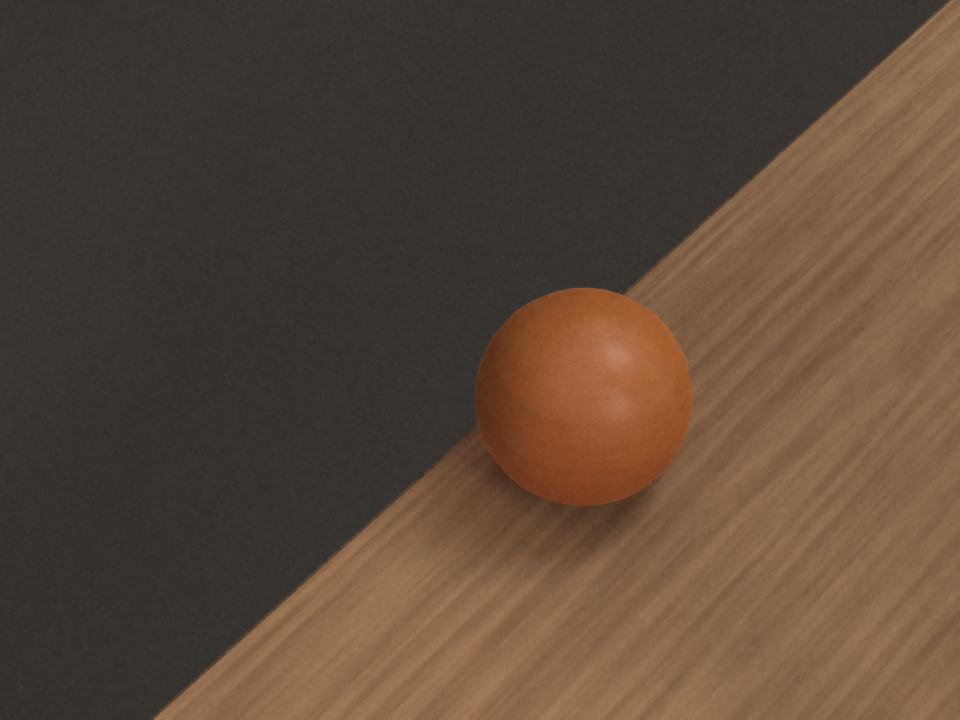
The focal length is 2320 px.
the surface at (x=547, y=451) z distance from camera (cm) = 68
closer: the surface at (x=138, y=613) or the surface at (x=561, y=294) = surface at (x=561, y=294)
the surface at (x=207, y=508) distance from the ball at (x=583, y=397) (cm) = 38
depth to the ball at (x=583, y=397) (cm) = 68
